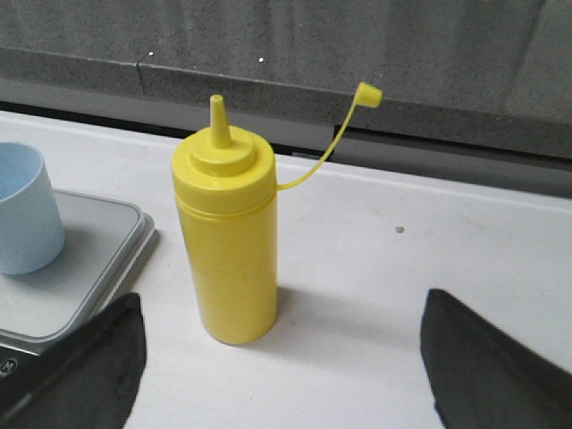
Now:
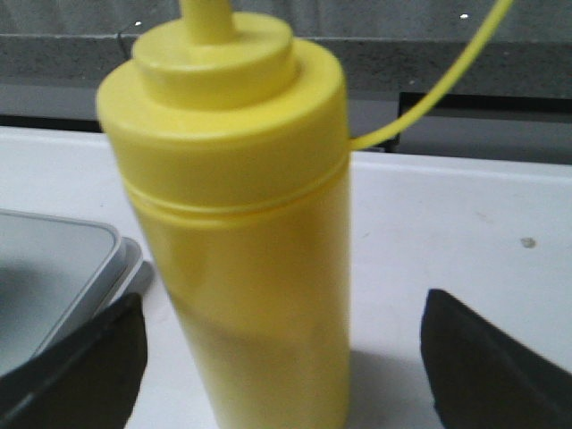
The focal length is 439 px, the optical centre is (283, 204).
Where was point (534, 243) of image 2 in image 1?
[403, 230]
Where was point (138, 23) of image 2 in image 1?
[151, 53]
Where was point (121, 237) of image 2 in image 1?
[142, 213]
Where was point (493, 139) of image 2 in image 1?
[395, 159]
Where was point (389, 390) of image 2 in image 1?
[300, 309]
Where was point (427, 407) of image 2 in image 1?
[319, 318]
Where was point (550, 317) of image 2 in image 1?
[399, 275]
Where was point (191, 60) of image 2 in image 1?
[212, 157]
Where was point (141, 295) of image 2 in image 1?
[153, 250]
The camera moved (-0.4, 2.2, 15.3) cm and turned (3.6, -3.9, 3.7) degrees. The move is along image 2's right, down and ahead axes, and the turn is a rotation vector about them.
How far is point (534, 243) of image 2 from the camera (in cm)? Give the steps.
In image 1: (403, 230)
Lens distortion: small
Corrected for the turn = (403, 230) rotated by (-3.6, 3.9, -3.7) degrees = (439, 250)
Parallax in x = 439 - 534 = -95 px
Pixels from centre = 439 - 283 = 156 px
Depth = (focal length * move right - pixels from centre * move ahead) / parallax = (439 * (-0.4) - 156 * 15.3) / (-95) = (-175.6 - 2386.8) / (-95) = -2562.4 / (-95) = 27.0 cm
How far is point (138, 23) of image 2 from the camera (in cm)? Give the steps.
In image 1: (151, 53)
Lens distortion: small
Corrected for the turn = (151, 53) rotated by (-3.6, 3.9, -3.7) degrees = (177, 93)
Parallax in y = 93 - 23 = 70 px
Pixels from centre = 93 - 204 = -111 px
Depth = (focal length * move down - pixels from centre * move ahead) / parallax = (439 * 2.2 - (-111) * 15.3) / 70 = (965.8 - (-1698.3)) / 70 = 2664.1 / 70 = 38.1 cm
